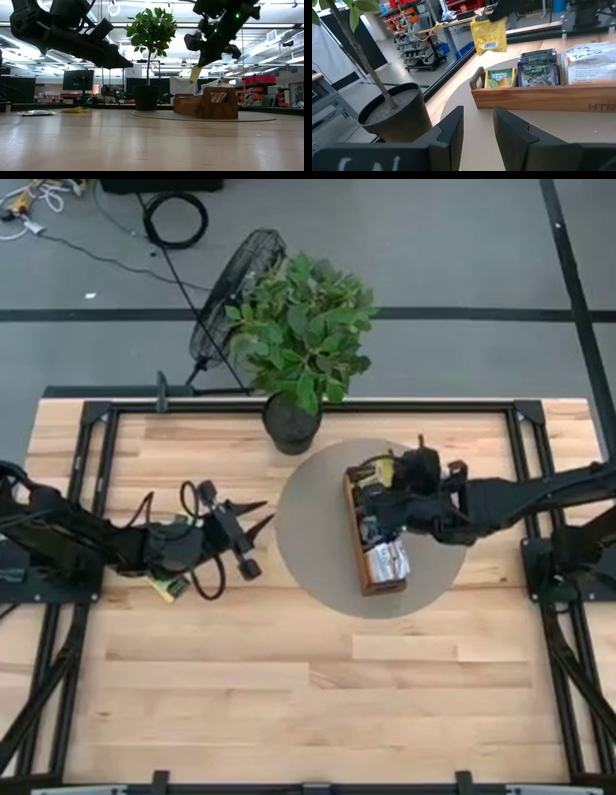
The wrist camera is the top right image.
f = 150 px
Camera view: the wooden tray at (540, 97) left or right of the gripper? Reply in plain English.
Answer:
Relative to the end effector, the wooden tray at (540, 97) falls on the right.
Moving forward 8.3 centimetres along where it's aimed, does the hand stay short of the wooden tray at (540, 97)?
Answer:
yep
